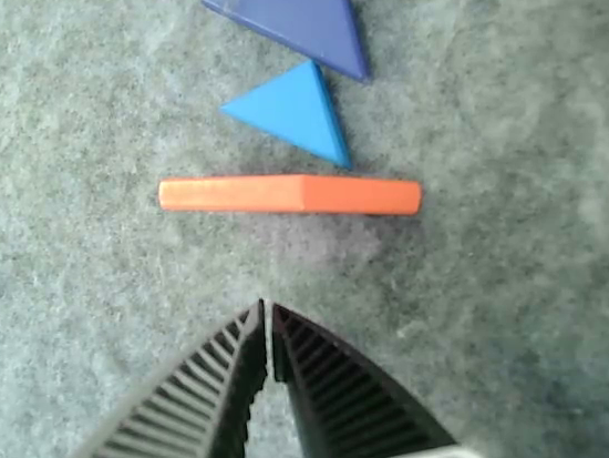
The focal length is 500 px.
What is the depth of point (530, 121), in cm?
14.8
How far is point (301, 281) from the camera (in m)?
0.171
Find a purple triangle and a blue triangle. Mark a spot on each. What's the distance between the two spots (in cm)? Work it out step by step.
Purple triangle: pixel (290, 13), depth ≈ 16.7 cm
Blue triangle: pixel (290, 110), depth ≈ 16.6 cm
Gap across the image ≈ 3.2 cm
Depth gap = 16.7 - 16.6 = 0.1 cm
Total distance = √(gap across the image² + depth gap²) = √(3.2² + 0.1²) = 3.2 cm
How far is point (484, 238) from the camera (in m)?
0.151
